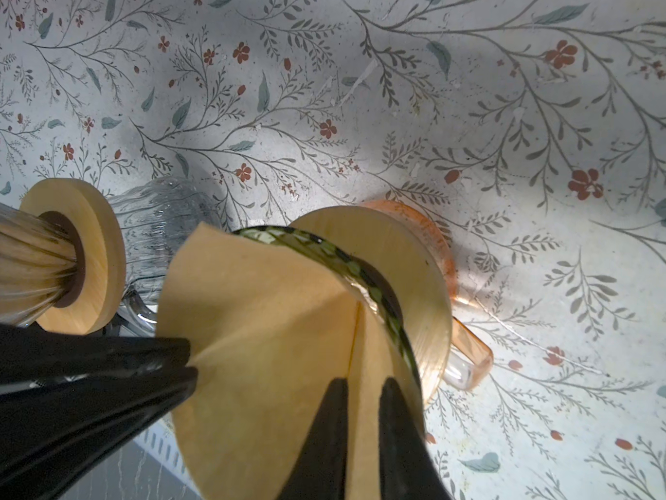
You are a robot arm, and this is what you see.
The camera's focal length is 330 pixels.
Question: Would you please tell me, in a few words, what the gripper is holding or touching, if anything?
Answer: A thin, tan, paper-like piece

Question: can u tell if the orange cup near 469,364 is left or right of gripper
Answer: right

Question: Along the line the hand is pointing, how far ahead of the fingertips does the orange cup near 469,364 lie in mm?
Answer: 54

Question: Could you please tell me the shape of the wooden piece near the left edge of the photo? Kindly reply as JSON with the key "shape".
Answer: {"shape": "round"}

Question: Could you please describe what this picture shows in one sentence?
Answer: Dark gripper fingers reach in over a floral-patterned surface with a tan paper-like piece, a rounded object with a green patterned rim, an orange-tinted glass mug, clear glassware and a round wooden piece.

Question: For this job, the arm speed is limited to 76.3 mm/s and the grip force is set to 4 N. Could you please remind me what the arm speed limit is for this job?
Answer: The arm speed is limited to 76.3 mm/s.

